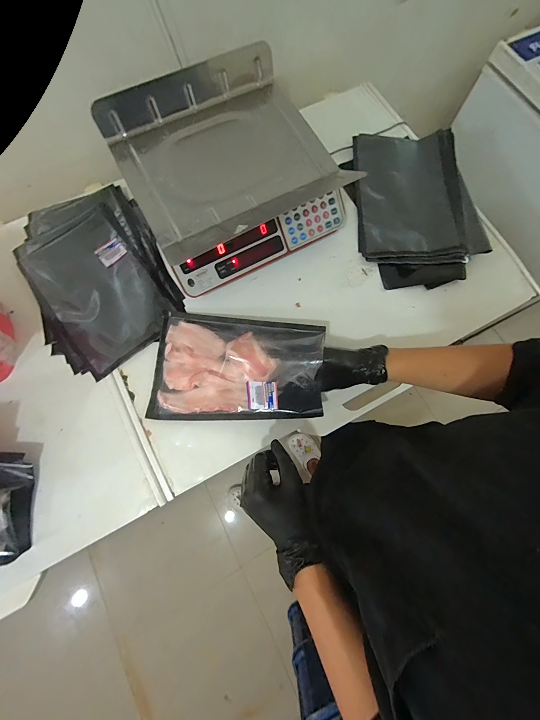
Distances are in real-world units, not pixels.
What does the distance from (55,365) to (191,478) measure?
12.66 inches

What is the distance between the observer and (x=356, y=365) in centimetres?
46.0

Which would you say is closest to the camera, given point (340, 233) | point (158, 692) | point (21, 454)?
point (21, 454)

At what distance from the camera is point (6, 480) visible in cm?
47.3

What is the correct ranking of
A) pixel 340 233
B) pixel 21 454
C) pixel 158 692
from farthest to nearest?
pixel 158 692
pixel 340 233
pixel 21 454

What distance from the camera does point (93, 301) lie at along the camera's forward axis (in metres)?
0.559

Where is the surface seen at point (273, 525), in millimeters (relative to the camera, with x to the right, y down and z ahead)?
(5, 213, 376)

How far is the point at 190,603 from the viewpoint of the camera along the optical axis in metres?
1.357

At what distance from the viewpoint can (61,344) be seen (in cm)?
54.2

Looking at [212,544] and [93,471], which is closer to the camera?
[93,471]

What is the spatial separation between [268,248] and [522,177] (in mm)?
788

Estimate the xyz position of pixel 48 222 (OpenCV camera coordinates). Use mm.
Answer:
(-454, -283, 600)

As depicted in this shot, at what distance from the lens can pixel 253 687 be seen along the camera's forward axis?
1227mm

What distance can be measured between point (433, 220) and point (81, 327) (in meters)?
0.722

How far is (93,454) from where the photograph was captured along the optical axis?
502mm

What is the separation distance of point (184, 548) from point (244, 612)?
39.0 centimetres

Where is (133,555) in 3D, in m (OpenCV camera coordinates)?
(-0.654, 0.937, 1.398)

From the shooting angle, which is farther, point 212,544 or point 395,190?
point 212,544

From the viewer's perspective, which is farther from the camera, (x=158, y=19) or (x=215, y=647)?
(x=215, y=647)

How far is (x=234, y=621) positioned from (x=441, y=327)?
1529 mm

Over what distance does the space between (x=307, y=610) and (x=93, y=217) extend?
767 millimetres

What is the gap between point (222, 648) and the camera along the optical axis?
128.3 centimetres

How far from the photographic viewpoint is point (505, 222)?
0.866 metres
